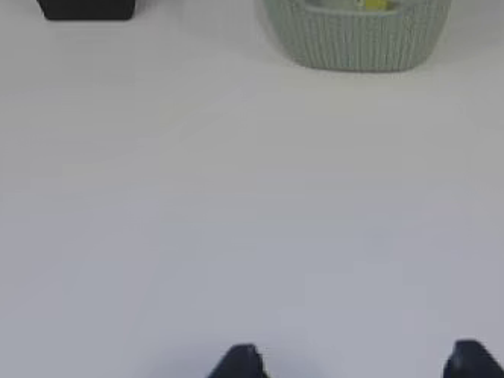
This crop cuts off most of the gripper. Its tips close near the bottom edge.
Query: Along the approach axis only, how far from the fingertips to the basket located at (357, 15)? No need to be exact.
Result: 44 cm.
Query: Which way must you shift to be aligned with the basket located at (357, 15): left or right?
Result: Right.
